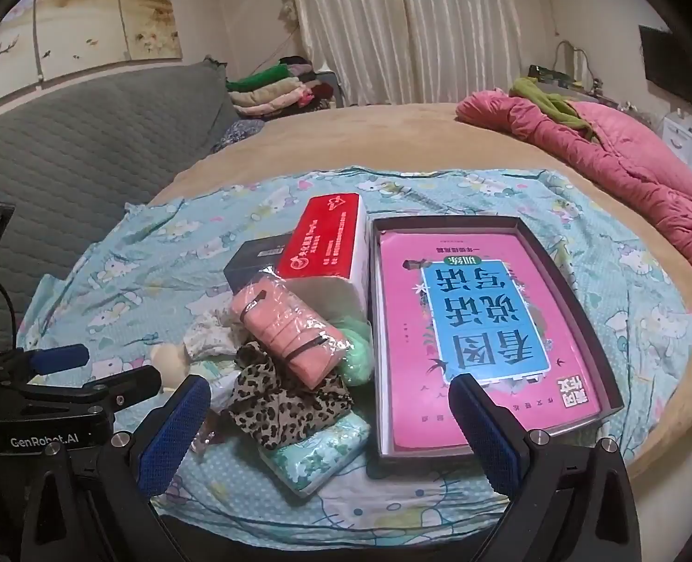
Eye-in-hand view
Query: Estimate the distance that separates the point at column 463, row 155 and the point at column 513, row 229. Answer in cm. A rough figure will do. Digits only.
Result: 41
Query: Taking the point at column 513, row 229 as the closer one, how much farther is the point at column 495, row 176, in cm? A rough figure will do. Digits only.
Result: 18
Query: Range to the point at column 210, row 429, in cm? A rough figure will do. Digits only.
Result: 21
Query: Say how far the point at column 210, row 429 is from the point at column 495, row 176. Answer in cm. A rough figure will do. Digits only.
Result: 68
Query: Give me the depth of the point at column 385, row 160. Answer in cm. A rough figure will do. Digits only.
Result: 68
